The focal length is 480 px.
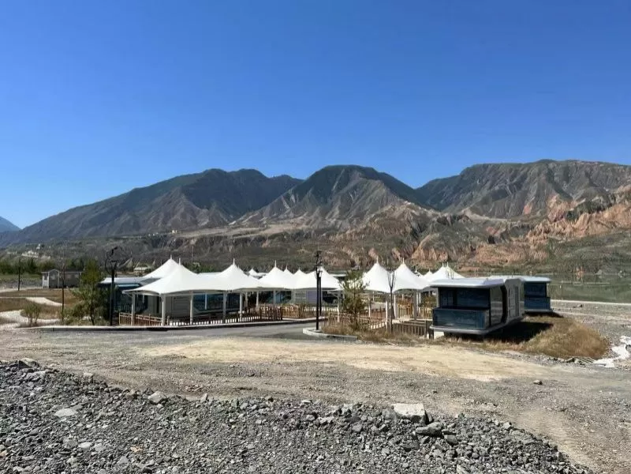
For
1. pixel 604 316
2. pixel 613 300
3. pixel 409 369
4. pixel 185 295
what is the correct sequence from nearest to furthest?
pixel 409 369, pixel 185 295, pixel 604 316, pixel 613 300

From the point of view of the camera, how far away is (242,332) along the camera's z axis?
23.0 m

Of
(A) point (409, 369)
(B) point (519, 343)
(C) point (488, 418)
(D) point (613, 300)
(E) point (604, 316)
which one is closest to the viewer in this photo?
(C) point (488, 418)

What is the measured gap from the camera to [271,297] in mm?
39656

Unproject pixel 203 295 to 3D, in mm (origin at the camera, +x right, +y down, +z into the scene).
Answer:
(-7083, 3679, 30703)

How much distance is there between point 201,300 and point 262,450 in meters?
24.1

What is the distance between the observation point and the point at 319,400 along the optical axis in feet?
32.8

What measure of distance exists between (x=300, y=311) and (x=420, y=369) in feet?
58.6

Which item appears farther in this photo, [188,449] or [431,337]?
[431,337]

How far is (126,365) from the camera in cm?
1373

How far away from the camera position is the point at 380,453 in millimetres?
7309

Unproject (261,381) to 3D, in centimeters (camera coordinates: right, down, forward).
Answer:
(-132, 353, 1180)

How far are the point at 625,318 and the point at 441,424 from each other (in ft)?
100

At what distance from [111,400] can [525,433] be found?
783 cm

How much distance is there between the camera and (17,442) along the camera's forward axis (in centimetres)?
777

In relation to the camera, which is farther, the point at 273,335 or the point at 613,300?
the point at 613,300

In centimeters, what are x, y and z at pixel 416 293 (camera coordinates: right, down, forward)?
(623, 349, 2995)

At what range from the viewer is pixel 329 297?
39.1 meters

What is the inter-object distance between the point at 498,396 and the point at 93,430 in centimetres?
838

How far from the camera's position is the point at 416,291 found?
29.6 metres

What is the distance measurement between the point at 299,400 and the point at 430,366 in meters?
5.68

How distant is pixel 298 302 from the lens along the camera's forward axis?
36.8m

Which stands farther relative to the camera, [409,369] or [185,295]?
[185,295]
